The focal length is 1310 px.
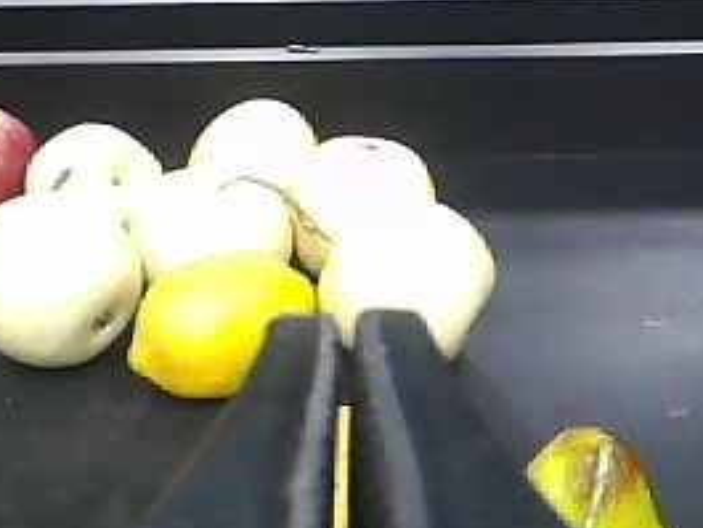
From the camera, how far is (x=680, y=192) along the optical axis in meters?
0.811

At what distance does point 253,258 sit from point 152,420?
8.7 centimetres

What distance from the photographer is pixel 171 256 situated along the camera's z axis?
65.0cm

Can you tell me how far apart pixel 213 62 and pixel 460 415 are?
750mm

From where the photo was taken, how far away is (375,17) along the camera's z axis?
3.025 feet

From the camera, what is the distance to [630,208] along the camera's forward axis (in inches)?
31.17

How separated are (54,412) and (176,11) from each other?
1.257 feet

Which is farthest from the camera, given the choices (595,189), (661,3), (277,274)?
(661,3)

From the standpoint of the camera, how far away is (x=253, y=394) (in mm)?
99

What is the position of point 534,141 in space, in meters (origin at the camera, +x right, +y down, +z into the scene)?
(0.119, -0.079, 0.856)

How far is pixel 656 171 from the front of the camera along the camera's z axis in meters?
0.838

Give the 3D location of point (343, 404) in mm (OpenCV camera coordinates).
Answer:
(-1, 11, 107)

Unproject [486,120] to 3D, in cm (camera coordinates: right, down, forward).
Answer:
(8.7, -9.2, 84.8)

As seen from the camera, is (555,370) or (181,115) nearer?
(555,370)

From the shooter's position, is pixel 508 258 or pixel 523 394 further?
pixel 508 258

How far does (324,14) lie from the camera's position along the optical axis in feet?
3.022

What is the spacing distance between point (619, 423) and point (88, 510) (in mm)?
235

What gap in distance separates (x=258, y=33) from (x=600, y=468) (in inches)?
21.75

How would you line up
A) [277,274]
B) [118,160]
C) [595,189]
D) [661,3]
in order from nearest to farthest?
[277,274]
[118,160]
[595,189]
[661,3]

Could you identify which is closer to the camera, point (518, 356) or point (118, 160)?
point (518, 356)

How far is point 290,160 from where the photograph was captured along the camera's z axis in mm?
729

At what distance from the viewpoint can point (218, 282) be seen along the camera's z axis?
24.06 inches

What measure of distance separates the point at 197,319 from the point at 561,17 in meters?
0.437
